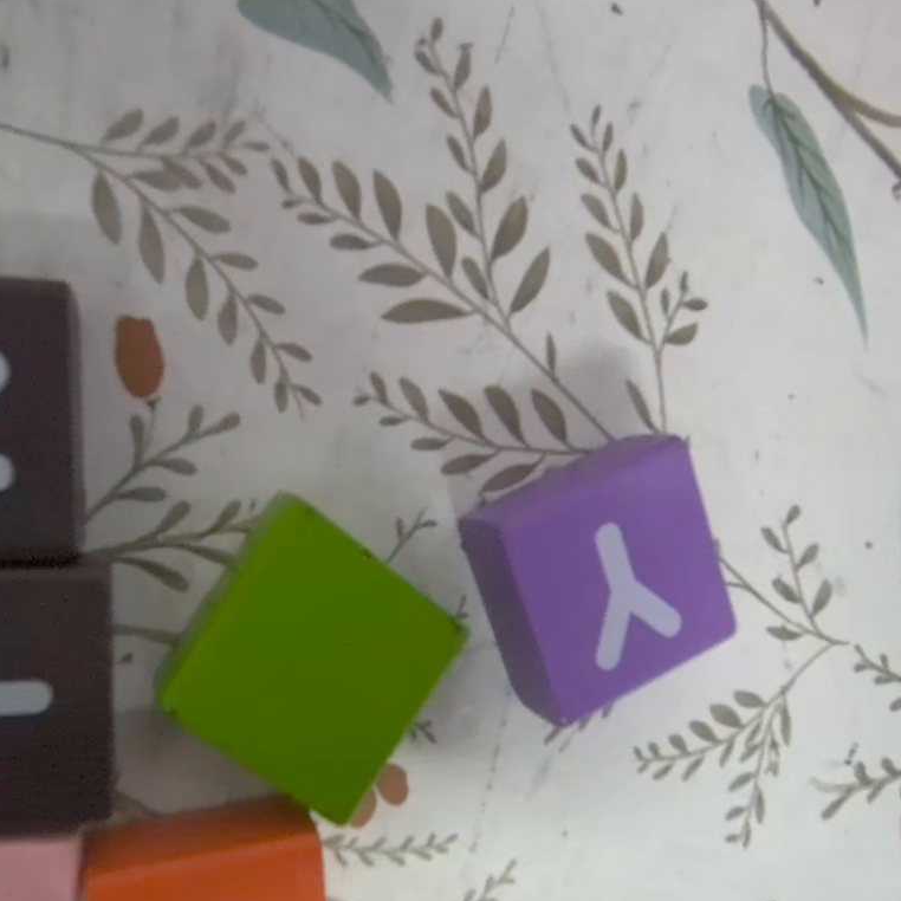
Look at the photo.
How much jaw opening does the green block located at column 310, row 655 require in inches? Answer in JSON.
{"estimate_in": 1.2}
